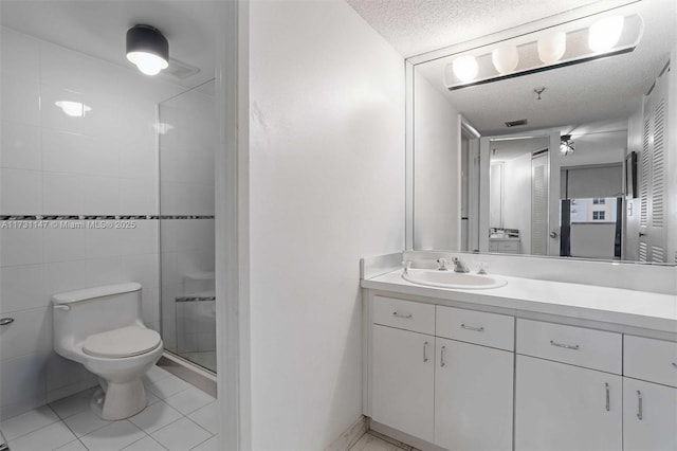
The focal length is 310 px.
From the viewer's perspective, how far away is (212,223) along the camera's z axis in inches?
95.1

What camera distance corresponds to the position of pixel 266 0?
1.11 metres

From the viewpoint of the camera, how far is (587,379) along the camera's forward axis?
1146 mm

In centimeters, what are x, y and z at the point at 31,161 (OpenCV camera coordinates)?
(-183, -38, 185)

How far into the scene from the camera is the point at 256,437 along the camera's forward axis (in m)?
1.09

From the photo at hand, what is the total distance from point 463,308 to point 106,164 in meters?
2.45

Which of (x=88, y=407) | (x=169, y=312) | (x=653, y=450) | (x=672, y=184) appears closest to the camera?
(x=653, y=450)

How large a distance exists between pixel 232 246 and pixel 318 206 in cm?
46

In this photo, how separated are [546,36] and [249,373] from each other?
2.19 metres

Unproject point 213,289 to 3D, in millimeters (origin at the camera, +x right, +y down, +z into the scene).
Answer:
(-944, 482, 2338)

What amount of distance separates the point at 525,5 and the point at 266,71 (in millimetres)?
1374

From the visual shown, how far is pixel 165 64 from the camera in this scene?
1.89 metres

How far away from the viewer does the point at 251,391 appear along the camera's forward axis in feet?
3.50

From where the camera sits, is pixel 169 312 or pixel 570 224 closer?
pixel 570 224

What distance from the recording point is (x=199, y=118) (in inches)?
96.2

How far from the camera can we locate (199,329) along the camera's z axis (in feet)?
7.89

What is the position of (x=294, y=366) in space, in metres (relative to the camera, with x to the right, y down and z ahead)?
(-0.18, 0.57, 1.24)

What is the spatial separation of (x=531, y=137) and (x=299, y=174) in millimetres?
1365

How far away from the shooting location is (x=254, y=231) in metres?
1.08

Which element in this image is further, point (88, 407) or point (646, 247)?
point (88, 407)

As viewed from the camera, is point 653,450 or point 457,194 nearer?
point 653,450

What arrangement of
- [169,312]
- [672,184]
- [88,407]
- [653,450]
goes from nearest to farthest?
[653,450] < [672,184] < [88,407] < [169,312]

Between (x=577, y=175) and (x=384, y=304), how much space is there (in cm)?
121
